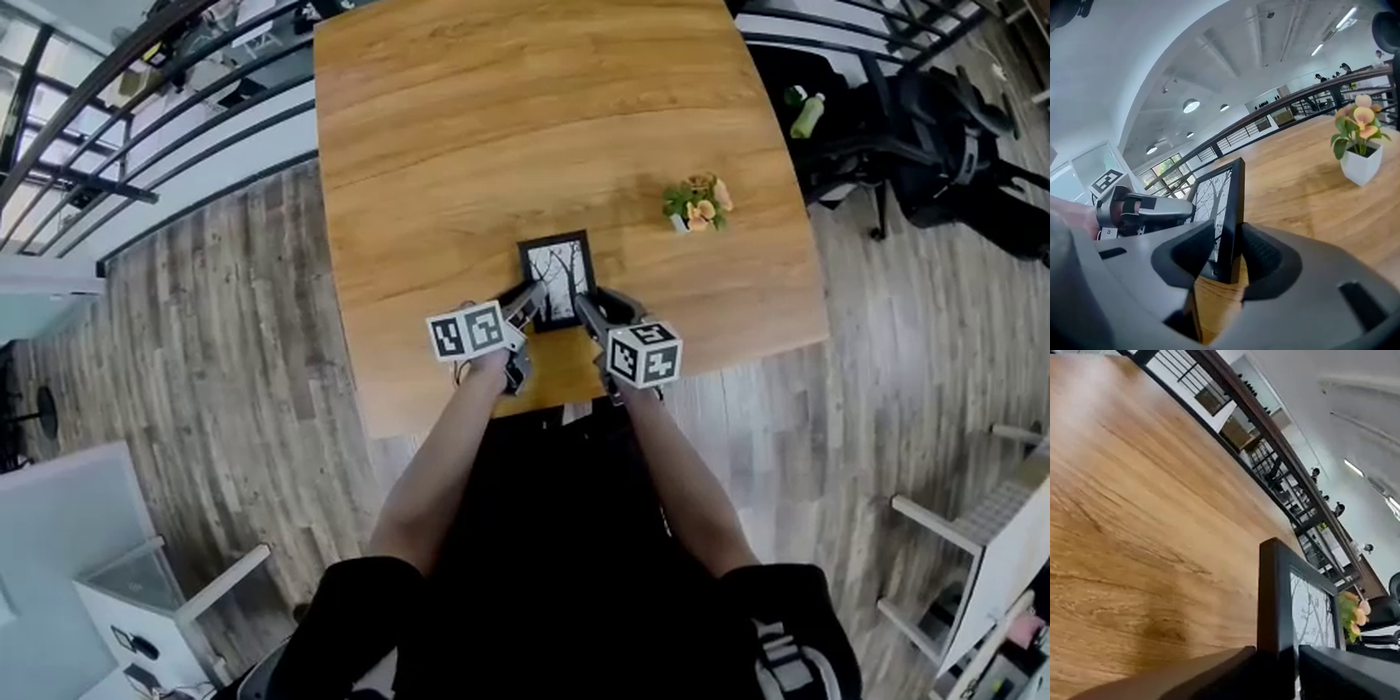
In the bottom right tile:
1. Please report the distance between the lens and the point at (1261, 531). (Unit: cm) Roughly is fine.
around 52 cm
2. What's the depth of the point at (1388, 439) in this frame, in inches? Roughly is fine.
around 122 in
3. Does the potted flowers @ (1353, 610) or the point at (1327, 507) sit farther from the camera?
the point at (1327, 507)
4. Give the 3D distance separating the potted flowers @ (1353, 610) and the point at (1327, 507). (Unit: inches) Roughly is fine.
around 39 in
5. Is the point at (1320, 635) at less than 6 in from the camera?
yes
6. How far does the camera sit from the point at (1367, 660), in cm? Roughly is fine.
around 5 cm
